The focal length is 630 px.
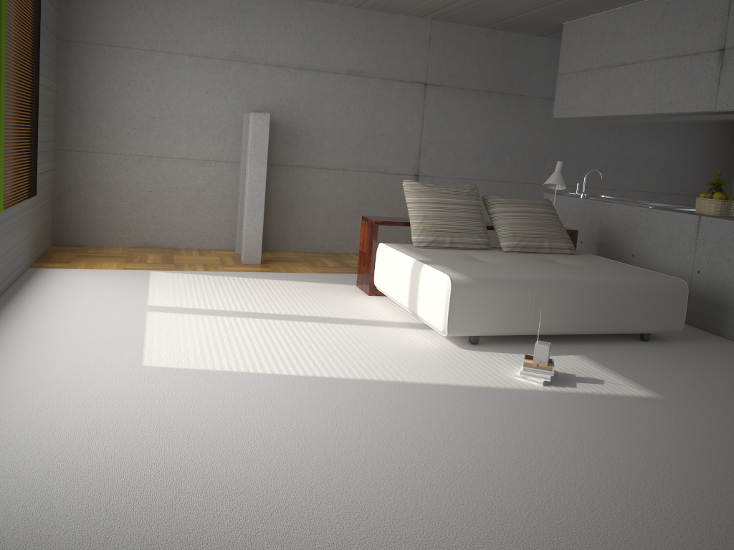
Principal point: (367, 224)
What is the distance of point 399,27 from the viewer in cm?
821

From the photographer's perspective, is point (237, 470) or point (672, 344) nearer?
point (237, 470)

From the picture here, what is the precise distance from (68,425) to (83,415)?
116 millimetres

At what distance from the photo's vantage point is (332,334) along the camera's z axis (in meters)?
4.64

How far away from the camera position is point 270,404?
3.29 m

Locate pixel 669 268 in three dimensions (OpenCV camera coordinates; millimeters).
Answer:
(2923, 425, 6131)

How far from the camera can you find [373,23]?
8096 millimetres

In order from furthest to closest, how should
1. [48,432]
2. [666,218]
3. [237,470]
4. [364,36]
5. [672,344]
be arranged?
[364,36] > [666,218] > [672,344] > [48,432] > [237,470]

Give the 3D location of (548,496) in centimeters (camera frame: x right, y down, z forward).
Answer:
(74, 112, 260)

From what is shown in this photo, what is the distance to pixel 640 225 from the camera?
6517 millimetres

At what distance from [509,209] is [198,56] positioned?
13.4ft

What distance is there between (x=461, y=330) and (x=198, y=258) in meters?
3.73

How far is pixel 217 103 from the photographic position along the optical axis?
7640mm

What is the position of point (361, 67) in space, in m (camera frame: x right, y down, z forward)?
(-0.07, -2.01, 8.12)

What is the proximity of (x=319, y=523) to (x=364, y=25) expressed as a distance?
682 cm

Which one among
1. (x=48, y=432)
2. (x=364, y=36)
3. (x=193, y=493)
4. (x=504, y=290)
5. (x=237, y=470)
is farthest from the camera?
(x=364, y=36)

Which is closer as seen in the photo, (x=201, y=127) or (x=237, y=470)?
(x=237, y=470)

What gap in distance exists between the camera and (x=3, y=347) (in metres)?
3.80

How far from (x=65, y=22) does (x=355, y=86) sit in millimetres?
3410

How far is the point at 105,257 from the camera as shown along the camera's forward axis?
267 inches

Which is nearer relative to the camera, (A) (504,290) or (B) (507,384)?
(B) (507,384)

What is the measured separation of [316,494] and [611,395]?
2156mm

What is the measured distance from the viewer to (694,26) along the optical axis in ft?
19.5
